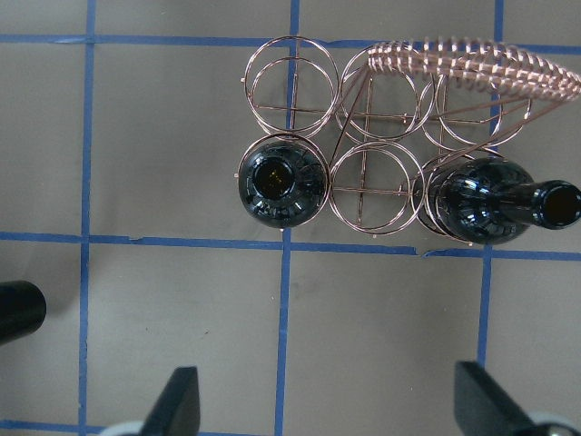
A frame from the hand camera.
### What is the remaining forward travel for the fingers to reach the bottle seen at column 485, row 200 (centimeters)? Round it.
~16 cm

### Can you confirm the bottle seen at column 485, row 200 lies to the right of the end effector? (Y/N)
Y

